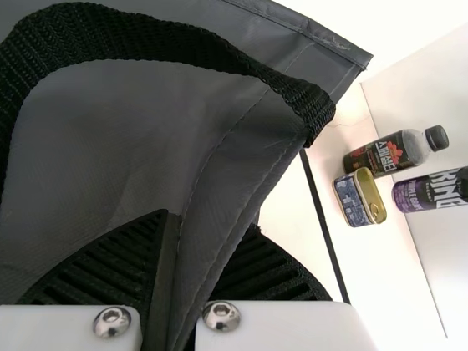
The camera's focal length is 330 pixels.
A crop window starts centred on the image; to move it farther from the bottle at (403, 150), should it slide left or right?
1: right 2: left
2: left

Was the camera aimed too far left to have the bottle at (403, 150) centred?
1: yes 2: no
1: yes

